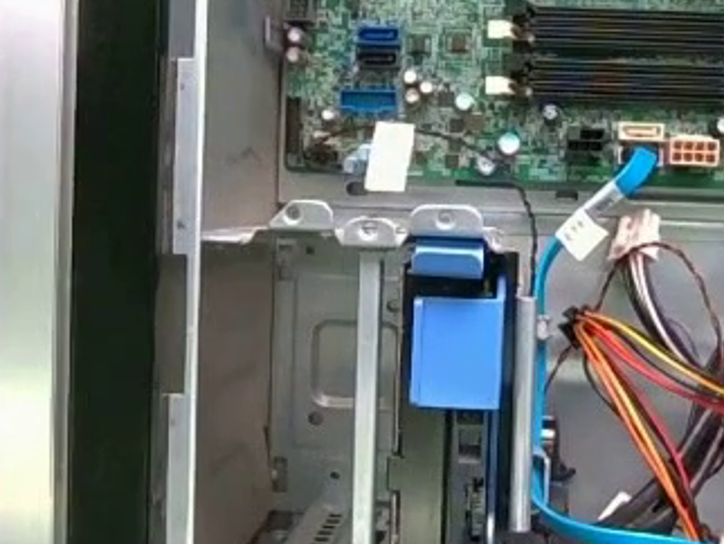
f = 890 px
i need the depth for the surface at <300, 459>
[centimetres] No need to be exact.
38 centimetres.
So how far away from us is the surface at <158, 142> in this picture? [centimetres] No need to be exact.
20 centimetres.
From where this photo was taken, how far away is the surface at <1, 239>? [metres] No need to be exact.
0.40 metres.
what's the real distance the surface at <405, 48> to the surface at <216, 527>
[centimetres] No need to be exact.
19 centimetres.
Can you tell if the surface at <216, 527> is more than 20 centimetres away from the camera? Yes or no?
Yes.
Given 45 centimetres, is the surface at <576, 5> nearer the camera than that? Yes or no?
Yes.
